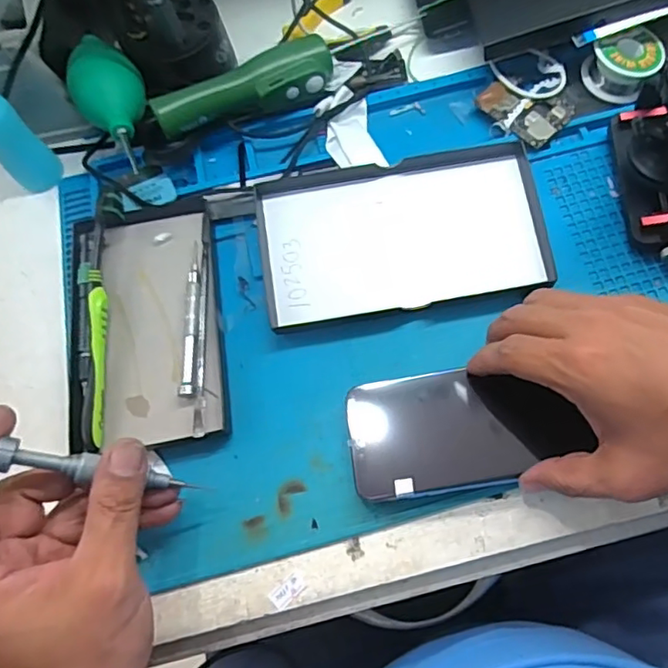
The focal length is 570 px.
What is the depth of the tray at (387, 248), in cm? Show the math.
Edge pixels: (262, 259), (541, 214)
Physical span across the line of sight ≈ 20.2 cm
Apparent span = sqrt((541 - 262)^2 + (259 - 214)^2) = 283 px
Distance = focal length * physical span / apparent span = 570 * 20.2 / 283 = 40.7 cm
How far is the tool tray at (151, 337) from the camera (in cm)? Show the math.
Edge pixels: (141, 219), (156, 446)
Physical span across the line of sight ≈ 15.3 cm
Apparent span = sqrt((156 - 141)^2 + (446 - 219)^2) = 227 px
Distance = focal length * physical span / apparent span = 570 * 15.3 / 227 = 38.4 cm
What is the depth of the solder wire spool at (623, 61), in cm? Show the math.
Edge pixels: (650, 30), (594, 96)
Physical span across the line of sight ≈ 6.7 cm
Apparent span = sqrt((650 - 594)^2 + (96 - 30)^2) = 87 px
Distance = focal length * physical span / apparent span = 570 * 6.7 / 87 = 43.9 cm
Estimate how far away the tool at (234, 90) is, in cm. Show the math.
Edge pixels: (160, 131), (333, 57)
Physical span across the line of sight ≈ 13.8 cm
Apparent span = sqrt((333 - 160)^2 + (131 - 57)^2) = 188 px
Distance = focal length * physical span / apparent span = 570 * 13.8 / 188 = 41.8 cm
